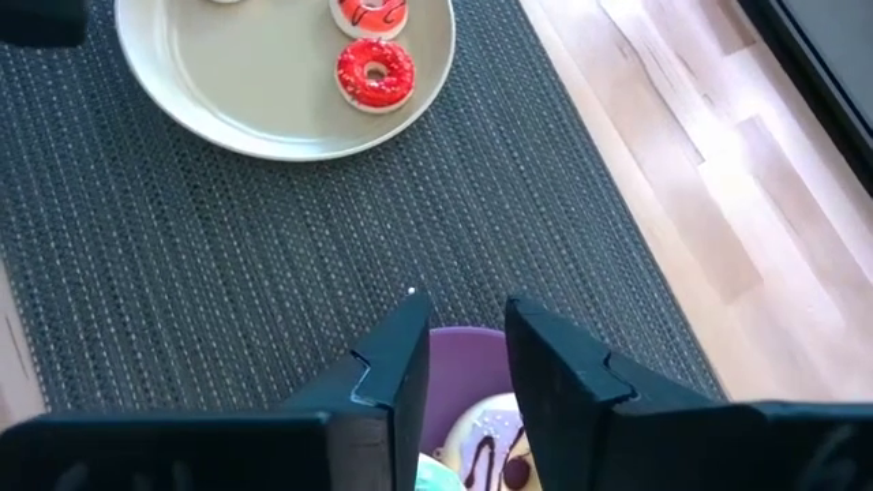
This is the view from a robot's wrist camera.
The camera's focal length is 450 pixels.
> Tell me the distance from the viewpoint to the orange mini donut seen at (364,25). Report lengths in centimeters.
28.4 centimeters
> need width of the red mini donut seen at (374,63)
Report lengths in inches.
1.8 inches
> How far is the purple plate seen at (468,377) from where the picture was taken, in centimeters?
24.8 centimeters
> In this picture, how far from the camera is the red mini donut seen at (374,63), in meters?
0.281 meters
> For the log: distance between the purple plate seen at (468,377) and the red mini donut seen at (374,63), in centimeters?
20.0 centimeters
